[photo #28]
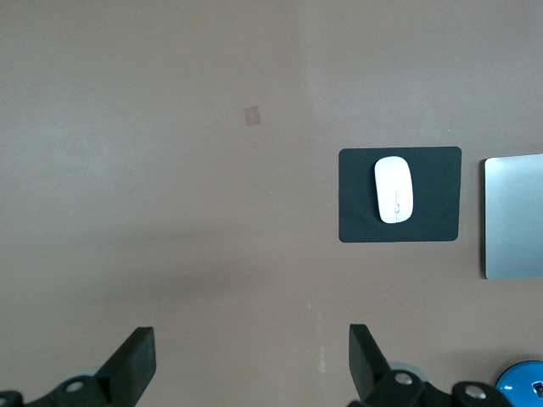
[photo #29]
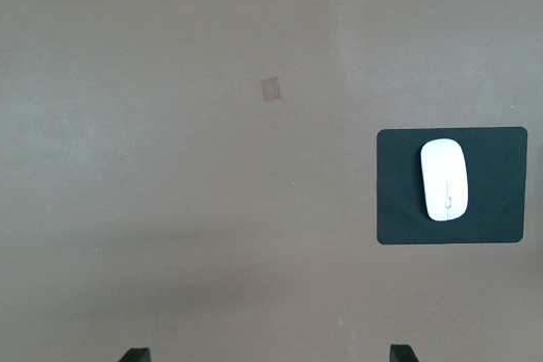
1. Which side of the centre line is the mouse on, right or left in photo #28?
Right.
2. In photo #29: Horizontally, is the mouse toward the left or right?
Right.
